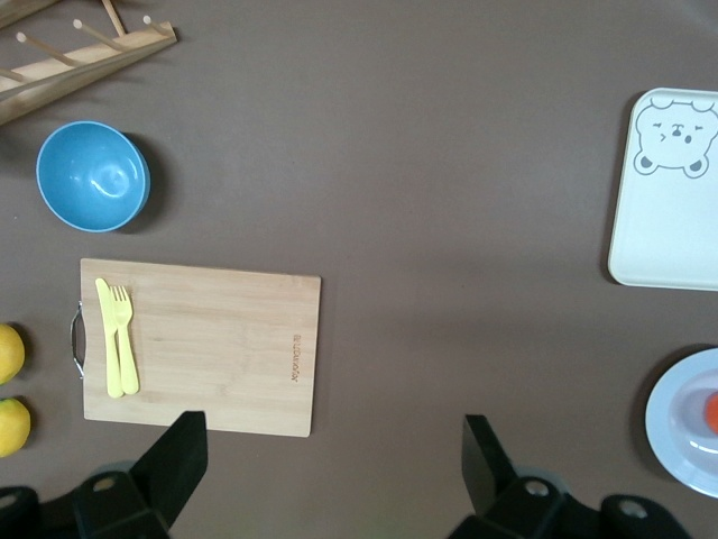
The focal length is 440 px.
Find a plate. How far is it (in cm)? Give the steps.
Pixel: (684, 444)
Edge pixels: (681, 361), (681, 482)
Size in the image = 482 - 361 = 121 px
Physical size ~ 18.8 cm
Distance = focal length * physical size / size in the image = 440 * 18.8 / 121 = 68.4 cm
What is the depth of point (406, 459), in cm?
65.7
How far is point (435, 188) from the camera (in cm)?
59.5
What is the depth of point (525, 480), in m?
0.110
